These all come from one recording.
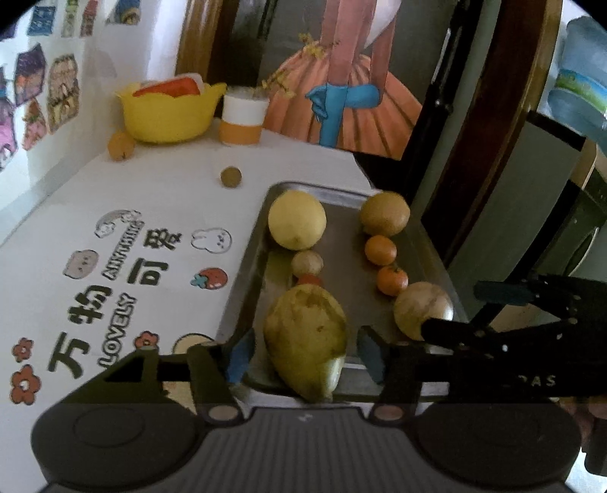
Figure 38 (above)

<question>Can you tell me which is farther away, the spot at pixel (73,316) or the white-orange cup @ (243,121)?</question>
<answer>the white-orange cup @ (243,121)</answer>
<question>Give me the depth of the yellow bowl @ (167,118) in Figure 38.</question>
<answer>36.7 cm</answer>
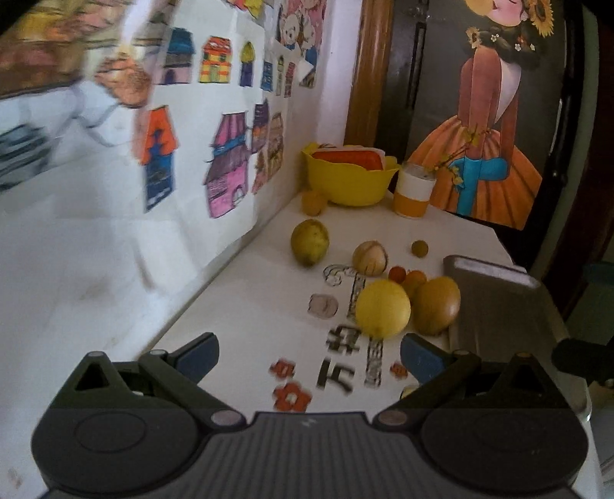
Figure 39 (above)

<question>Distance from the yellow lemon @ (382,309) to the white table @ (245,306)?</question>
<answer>14.2 cm</answer>
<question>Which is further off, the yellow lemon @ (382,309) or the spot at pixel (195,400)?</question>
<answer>the yellow lemon @ (382,309)</answer>
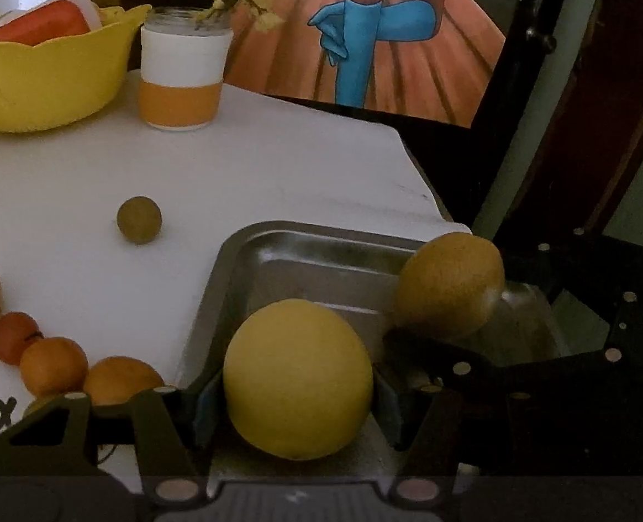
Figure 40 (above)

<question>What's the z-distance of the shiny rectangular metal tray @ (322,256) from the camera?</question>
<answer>24.7 cm</answer>
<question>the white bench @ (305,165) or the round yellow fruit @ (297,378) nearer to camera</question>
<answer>the round yellow fruit</answer>
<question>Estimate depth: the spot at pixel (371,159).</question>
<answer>38.9 cm</answer>
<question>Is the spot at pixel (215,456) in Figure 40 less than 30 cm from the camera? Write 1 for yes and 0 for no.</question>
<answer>1</answer>
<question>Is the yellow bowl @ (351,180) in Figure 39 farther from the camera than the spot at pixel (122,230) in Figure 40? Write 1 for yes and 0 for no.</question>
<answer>1</answer>
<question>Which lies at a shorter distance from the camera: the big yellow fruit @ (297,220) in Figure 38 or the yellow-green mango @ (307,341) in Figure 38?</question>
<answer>the yellow-green mango</answer>
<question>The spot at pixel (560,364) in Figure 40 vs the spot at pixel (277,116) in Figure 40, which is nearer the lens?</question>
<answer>the spot at pixel (560,364) in Figure 40</answer>
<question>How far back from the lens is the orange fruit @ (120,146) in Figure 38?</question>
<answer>33.8 cm</answer>
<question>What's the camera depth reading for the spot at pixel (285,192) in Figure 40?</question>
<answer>30.6 cm</answer>
